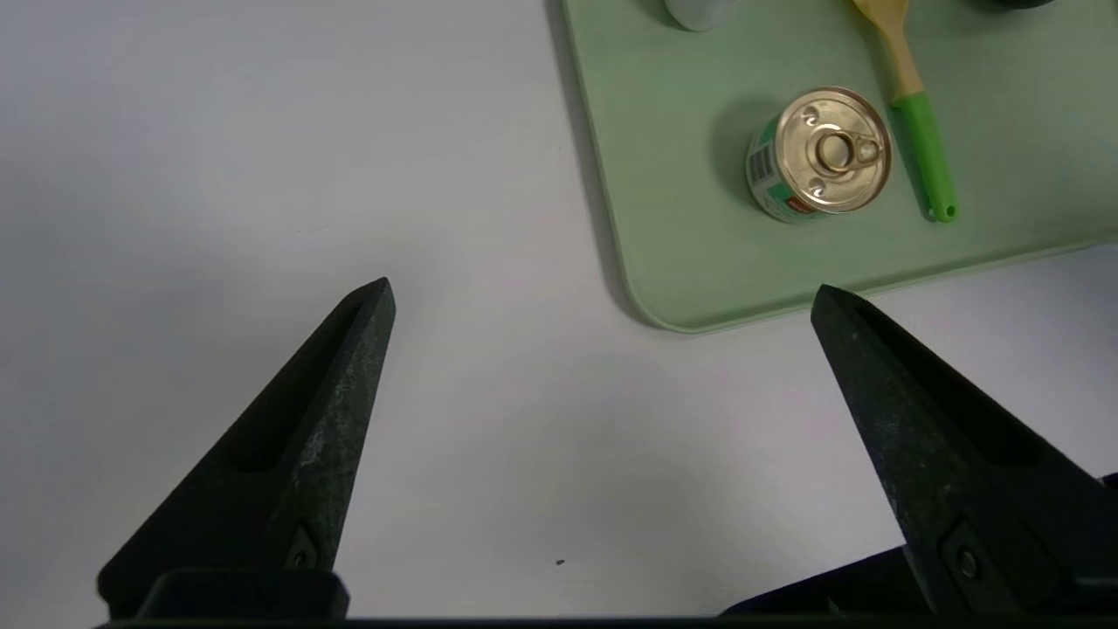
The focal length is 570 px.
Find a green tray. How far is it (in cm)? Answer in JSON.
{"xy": [723, 267], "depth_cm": 30.4}
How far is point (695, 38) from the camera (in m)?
0.313
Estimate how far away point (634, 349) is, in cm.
29.3
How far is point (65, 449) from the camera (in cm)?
24.3
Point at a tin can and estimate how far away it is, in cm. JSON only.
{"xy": [821, 154], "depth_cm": 28.1}
